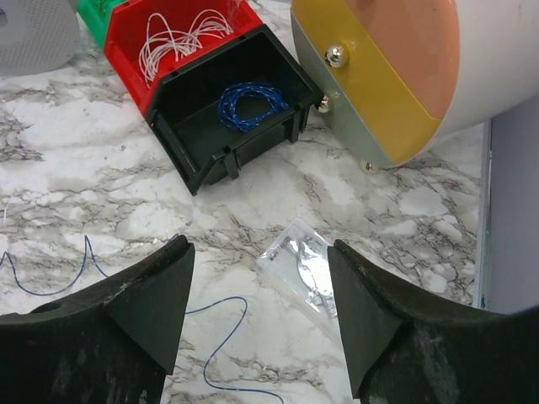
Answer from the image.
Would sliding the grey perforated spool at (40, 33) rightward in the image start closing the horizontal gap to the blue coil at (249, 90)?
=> yes
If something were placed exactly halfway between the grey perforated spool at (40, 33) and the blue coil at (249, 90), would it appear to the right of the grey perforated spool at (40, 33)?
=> yes
